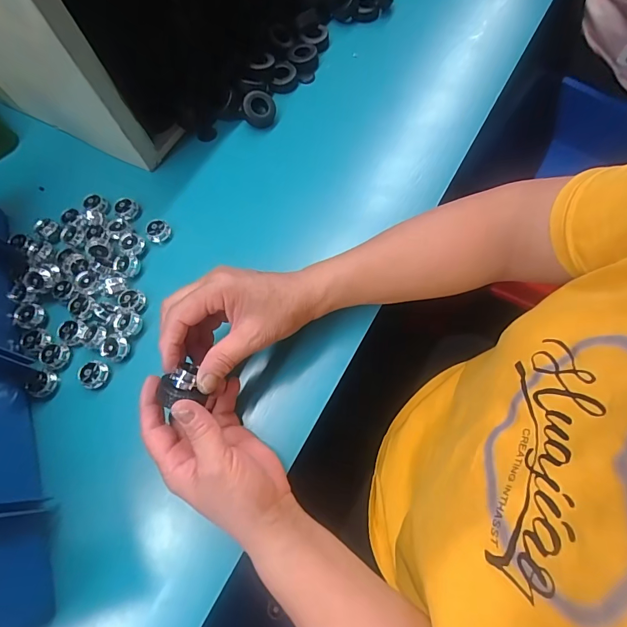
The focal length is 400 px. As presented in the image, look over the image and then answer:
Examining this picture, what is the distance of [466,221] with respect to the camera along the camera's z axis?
0.334 metres

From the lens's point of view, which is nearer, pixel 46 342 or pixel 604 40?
pixel 46 342

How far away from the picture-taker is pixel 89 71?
365mm

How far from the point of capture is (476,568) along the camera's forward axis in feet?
0.712

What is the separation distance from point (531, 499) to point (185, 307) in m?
0.250

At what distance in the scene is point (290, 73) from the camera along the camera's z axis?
0.497m

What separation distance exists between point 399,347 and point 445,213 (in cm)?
27.6

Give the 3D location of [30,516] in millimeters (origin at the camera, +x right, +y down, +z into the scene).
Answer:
(-211, 152, 315)

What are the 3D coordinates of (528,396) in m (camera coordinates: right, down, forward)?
(0.134, 0.052, 0.245)

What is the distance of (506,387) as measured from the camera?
0.271 metres

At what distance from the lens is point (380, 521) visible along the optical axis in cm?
44.5

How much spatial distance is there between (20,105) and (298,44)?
14.09 inches

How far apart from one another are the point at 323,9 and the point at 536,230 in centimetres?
42.1

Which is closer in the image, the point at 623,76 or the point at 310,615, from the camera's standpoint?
the point at 310,615

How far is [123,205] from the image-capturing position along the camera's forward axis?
446 millimetres

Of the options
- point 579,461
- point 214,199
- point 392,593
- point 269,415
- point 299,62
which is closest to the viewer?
point 579,461

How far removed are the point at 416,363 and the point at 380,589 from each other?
1.096 feet

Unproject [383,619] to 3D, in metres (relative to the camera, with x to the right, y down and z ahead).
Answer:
(0.048, 0.204, 0.270)

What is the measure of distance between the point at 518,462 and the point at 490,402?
6.1 centimetres

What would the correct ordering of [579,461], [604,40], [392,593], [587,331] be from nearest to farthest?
[579,461]
[587,331]
[392,593]
[604,40]

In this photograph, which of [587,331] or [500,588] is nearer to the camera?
[500,588]

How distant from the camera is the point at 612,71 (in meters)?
0.671

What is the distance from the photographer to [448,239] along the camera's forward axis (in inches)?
13.19
